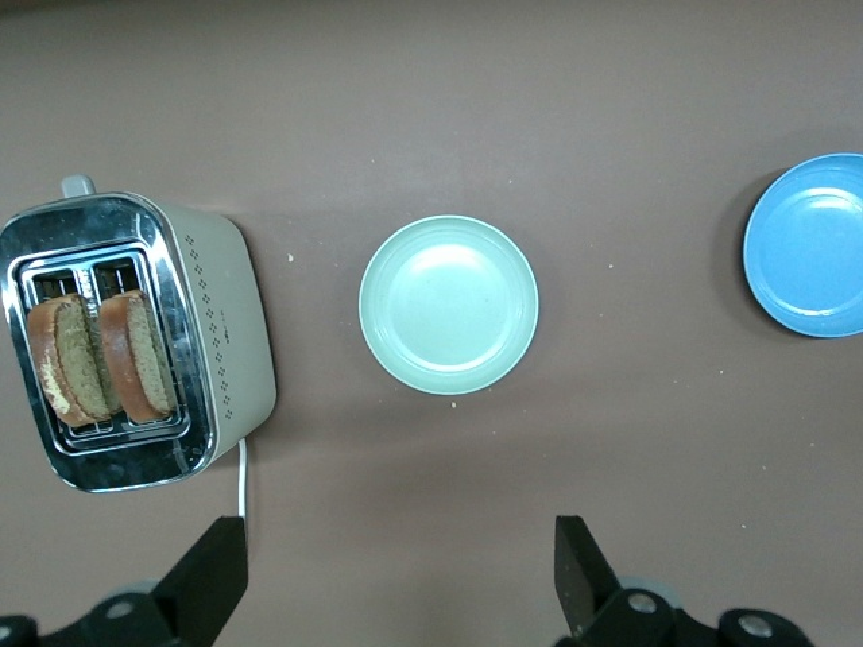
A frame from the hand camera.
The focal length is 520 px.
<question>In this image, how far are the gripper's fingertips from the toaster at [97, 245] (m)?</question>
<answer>0.386 m</answer>
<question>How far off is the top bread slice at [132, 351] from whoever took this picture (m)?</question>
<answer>0.398 m</answer>
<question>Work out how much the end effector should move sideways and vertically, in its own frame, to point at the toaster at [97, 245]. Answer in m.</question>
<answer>Left 0.262 m / up 0.107 m</answer>
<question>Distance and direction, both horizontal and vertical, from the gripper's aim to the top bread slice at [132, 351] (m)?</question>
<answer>Left 0.223 m / up 0.025 m</answer>
